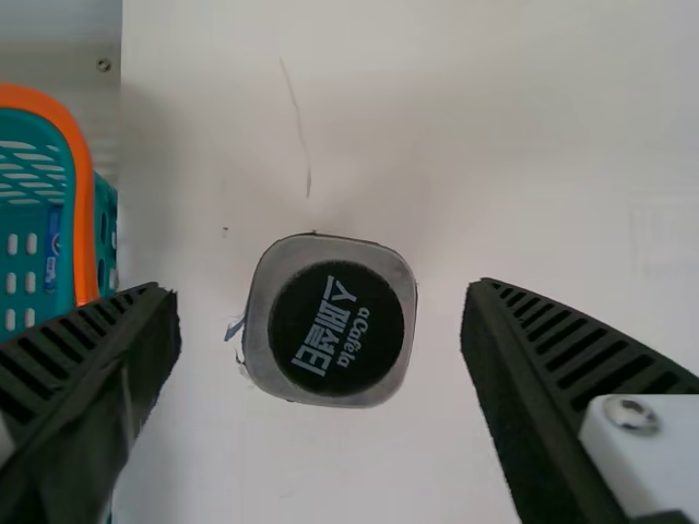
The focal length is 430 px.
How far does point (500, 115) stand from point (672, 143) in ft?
0.433

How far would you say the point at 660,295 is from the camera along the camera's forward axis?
0.988 ft

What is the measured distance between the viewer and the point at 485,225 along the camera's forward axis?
11.69 inches

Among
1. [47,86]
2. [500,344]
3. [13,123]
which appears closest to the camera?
[500,344]

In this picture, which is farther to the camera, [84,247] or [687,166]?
[687,166]

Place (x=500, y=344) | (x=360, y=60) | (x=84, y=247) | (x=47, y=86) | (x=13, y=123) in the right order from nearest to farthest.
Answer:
(x=500, y=344)
(x=84, y=247)
(x=13, y=123)
(x=360, y=60)
(x=47, y=86)

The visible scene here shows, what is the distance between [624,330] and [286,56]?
306 mm

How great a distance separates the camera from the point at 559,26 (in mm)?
316

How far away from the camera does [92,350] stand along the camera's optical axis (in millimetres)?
86

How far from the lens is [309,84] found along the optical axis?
0.976 feet

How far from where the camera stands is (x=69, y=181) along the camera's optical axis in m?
0.221

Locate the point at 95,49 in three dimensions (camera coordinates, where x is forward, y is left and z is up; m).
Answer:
(0.424, 0.255, 0.207)

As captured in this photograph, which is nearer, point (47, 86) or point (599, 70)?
point (599, 70)

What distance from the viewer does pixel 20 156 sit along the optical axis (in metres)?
0.299

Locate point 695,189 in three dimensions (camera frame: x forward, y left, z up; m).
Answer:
(0.311, -0.255, 0.049)

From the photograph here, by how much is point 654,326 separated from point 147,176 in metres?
0.366

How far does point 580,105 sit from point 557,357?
29.2 cm

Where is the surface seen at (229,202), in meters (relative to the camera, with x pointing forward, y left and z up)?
(0.286, 0.080, 0.035)

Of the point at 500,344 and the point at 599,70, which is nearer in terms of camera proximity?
the point at 500,344

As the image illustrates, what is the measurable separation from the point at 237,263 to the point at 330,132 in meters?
0.110

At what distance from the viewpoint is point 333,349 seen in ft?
0.388

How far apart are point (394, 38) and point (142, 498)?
13.82 inches

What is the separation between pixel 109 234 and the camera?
27.4 centimetres
